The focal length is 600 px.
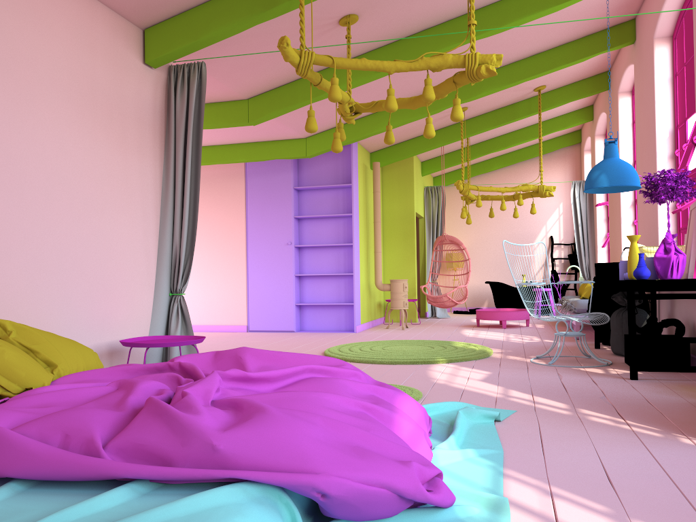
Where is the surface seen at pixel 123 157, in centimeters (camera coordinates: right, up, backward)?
(-174, 86, -467)

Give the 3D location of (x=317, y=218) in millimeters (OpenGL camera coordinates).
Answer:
(-507, 810, -9876)

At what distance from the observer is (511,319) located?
9747mm

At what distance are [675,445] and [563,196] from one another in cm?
1155

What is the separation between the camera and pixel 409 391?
444 centimetres

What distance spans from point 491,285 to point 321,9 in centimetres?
885

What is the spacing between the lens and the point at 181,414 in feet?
6.51

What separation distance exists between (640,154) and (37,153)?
22.4 ft

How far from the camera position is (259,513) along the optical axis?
179 centimetres

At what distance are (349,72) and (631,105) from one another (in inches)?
212

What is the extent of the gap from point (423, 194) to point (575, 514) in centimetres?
1090

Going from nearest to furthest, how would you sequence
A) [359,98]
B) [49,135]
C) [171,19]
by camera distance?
[49,135] → [171,19] → [359,98]

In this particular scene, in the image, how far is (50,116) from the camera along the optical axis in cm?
393

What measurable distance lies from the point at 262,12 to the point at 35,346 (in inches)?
118

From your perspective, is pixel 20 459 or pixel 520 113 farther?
pixel 520 113

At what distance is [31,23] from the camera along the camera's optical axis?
379 centimetres

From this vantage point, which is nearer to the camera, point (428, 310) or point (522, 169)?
point (428, 310)

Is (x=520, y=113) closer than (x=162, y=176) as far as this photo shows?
No

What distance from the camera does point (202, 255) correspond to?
1015cm

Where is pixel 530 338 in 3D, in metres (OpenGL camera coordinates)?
(2.51, -0.96, -8.28)

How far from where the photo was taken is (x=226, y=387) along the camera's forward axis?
2545 mm

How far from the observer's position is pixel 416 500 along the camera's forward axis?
2.03 metres

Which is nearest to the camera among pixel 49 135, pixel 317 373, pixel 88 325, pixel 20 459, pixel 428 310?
pixel 20 459
